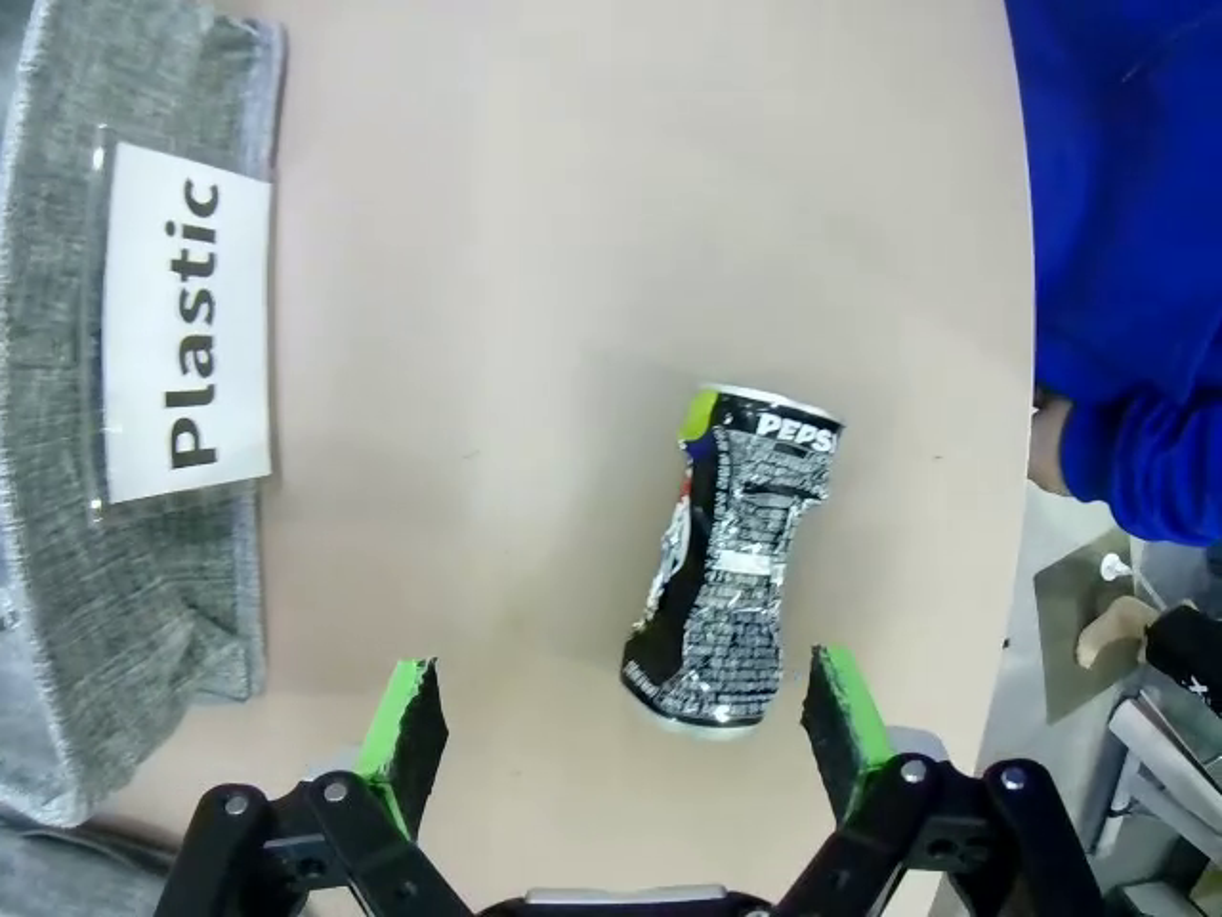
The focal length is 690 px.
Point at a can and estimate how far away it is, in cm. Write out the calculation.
Pixel: (701, 654)
Opposite edges: (687, 724), (771, 394)
Apparent size = √((771 - 687)² + (724 - 394)²) = 341 px
Real size ≈ 10.3 cm
Distance = focal length · real size / apparent size = 690 · 10.3 / 341 = 20.8 cm
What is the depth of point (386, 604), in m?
0.245
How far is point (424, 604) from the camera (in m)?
0.246
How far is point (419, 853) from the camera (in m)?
0.080
